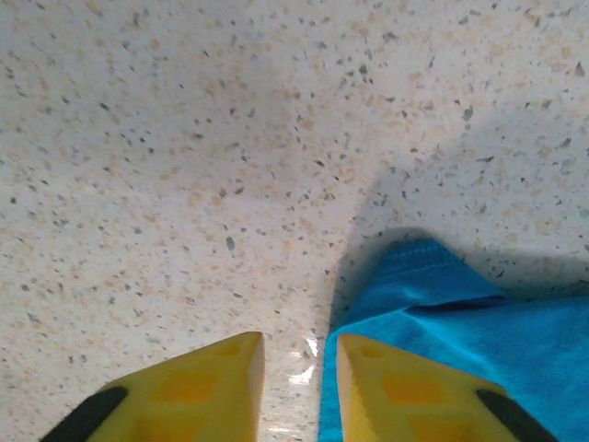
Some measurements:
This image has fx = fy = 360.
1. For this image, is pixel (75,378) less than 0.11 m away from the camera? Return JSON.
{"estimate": false}
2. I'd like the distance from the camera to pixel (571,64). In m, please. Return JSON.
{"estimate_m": 0.109}
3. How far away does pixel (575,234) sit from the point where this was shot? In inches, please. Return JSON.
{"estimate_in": 4.8}
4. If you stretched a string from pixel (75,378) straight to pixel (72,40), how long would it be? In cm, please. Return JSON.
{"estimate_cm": 14.8}
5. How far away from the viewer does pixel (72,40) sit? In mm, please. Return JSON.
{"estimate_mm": 125}
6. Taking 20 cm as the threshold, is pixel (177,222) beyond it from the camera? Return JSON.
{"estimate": false}
